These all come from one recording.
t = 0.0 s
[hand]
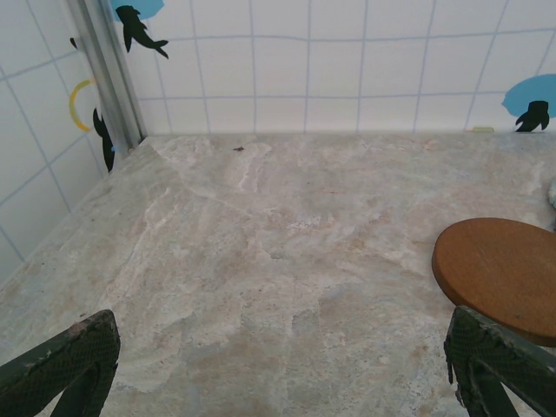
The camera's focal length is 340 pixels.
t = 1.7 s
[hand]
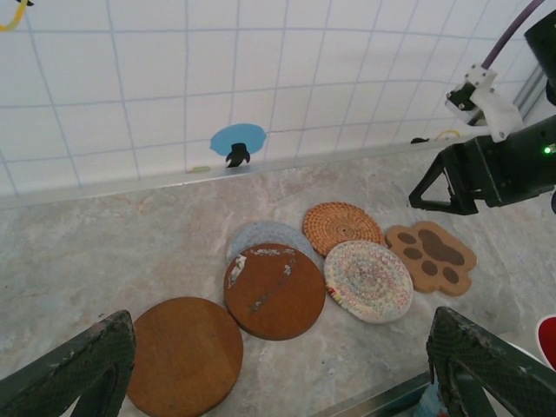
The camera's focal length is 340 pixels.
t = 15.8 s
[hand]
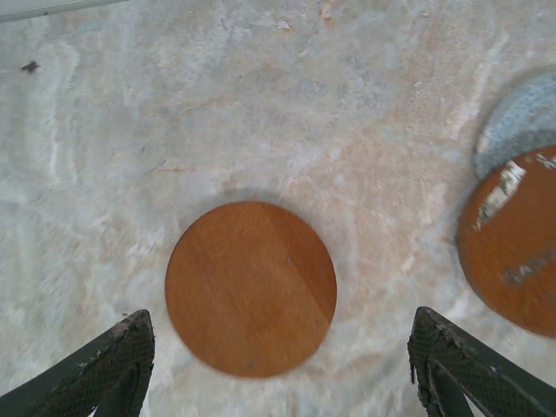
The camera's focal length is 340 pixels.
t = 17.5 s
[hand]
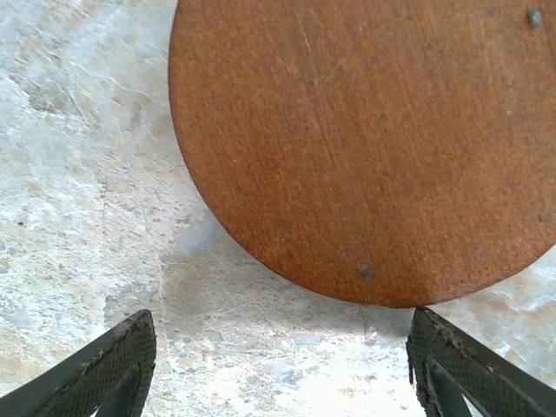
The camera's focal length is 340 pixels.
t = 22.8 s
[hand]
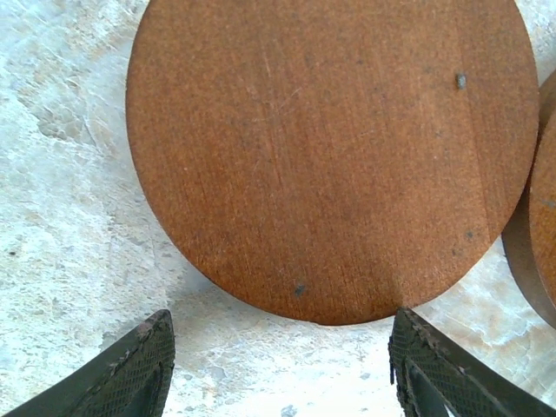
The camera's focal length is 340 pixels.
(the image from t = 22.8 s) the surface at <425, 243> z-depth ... 9 centimetres
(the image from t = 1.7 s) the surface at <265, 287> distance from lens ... 36 centimetres
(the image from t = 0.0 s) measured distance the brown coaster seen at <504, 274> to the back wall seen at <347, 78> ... 32 centimetres
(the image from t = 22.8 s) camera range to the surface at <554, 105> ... 9 centimetres
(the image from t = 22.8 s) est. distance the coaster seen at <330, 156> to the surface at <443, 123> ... 3 centimetres
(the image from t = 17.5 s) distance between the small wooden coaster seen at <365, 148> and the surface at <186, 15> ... 5 centimetres
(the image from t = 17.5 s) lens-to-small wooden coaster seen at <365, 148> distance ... 8 centimetres
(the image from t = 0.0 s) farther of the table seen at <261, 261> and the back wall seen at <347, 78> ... the back wall
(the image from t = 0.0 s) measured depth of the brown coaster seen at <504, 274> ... 23 centimetres
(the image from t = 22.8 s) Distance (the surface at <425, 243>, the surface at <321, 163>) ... 4 centimetres
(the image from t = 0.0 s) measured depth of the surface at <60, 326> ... 23 centimetres
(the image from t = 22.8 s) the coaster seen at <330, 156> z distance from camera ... 9 centimetres
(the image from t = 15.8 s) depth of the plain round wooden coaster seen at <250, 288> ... 21 centimetres
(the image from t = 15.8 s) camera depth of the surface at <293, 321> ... 21 centimetres
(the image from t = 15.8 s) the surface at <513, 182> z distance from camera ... 19 centimetres
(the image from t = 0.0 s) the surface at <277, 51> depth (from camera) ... 44 centimetres
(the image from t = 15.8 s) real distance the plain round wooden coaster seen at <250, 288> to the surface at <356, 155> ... 11 centimetres
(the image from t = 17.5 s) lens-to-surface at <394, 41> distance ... 8 centimetres
